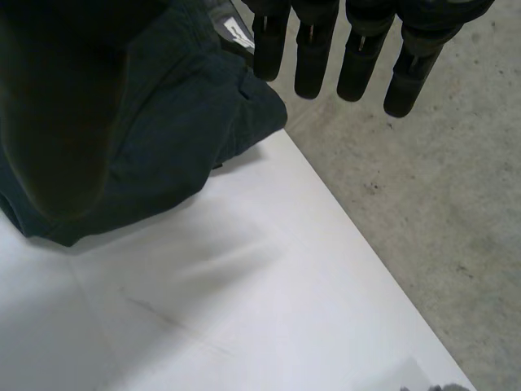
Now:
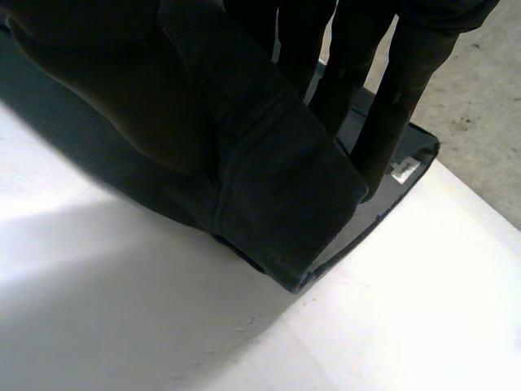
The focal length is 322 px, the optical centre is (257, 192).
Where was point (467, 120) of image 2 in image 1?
[375, 186]
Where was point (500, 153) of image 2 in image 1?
[396, 219]
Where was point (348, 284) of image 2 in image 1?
[206, 349]
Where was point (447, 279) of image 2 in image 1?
[306, 342]
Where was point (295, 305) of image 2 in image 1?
[147, 370]
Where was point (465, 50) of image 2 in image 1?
[380, 127]
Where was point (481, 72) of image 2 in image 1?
[390, 149]
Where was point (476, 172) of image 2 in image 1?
[376, 232]
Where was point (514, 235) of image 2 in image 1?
[394, 292]
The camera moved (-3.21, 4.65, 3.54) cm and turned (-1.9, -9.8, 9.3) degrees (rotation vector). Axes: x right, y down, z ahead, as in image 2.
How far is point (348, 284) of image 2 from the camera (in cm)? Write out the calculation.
Same point in image 1: (206, 349)
Lens distortion: small
Without the rotation = (206, 349) rotated by (1.9, 9.8, -9.3) degrees = (286, 337)
Shift in x = 286 − 348 = -62 px
Pixels from centre = 286 − 257 = 29 px
Depth = (focal length × move right − pixels from centre × move ahead) / shift = (322 × (-3.21) − 29 × 3.54) / (-62) = (-1033.62 − 102.66) / (-62) = -1136.28 / (-62) = 18.3 cm
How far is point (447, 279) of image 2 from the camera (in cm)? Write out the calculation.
Same point in image 1: (306, 342)
Lens distortion: small
Without the rotation = (306, 342) rotated by (1.9, 9.8, -9.3) degrees = (387, 321)
Shift in x = 387 − 447 = -60 px
Pixels from centre = 387 − 257 = 130 px
Depth = (focal length × move right − pixels from centre × move ahead) / shift = (322 × (-3.21) − 130 × 3.54) / (-60) = (-1033.62 − 460.2) / (-60) = -1493.82 / (-60) = 24.9 cm
